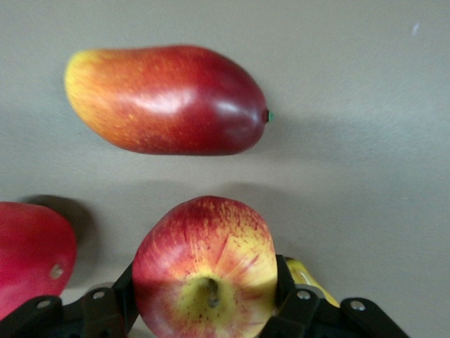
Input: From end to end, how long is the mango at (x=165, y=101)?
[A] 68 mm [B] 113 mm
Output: B
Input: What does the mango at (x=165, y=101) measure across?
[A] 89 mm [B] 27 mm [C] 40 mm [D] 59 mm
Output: D
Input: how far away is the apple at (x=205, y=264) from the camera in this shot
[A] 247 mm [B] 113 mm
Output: B
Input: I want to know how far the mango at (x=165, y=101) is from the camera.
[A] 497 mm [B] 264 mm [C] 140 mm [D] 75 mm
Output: C
